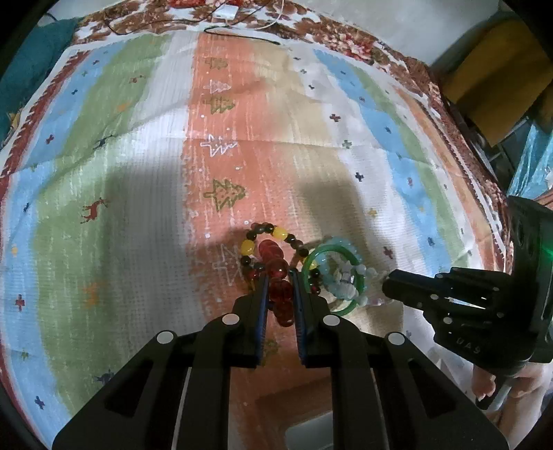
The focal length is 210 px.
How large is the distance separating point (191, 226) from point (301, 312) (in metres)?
0.141

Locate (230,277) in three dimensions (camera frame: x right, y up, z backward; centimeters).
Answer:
(-4.4, -4.2, -18.0)

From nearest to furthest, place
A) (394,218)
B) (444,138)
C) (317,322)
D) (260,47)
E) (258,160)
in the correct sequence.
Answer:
(317,322), (258,160), (394,218), (260,47), (444,138)

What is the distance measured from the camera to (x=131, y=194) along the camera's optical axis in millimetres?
171

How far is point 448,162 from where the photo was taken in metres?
0.502

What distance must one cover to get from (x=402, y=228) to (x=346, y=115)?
220mm

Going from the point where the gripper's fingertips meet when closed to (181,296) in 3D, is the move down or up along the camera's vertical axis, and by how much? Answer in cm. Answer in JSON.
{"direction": "down", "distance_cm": 2.2}

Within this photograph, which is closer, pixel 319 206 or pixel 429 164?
pixel 319 206

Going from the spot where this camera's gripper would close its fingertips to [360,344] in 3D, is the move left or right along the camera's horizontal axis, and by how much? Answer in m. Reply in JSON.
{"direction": "right", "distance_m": 0.027}

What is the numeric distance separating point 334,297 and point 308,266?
0.152ft

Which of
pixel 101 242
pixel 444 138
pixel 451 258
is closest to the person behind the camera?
pixel 101 242

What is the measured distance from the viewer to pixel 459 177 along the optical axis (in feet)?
1.662

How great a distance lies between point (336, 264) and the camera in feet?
0.724

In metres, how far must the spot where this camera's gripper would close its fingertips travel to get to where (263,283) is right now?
0.027

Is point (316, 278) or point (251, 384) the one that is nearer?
point (251, 384)

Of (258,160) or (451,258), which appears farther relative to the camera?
(451,258)

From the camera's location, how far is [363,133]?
0.325 meters

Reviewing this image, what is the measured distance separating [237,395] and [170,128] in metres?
0.285

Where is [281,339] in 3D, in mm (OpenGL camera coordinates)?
(1, -99, -174)

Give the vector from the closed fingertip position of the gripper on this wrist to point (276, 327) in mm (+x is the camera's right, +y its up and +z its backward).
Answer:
(-3, -53, -46)

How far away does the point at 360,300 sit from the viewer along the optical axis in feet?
0.668

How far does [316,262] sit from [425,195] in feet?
0.995

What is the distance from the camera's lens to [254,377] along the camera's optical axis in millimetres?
154

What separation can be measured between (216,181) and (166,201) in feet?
0.182

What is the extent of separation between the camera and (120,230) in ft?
0.512

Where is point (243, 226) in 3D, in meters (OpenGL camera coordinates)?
(-0.035, 0.002, -0.202)

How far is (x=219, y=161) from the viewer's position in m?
0.218
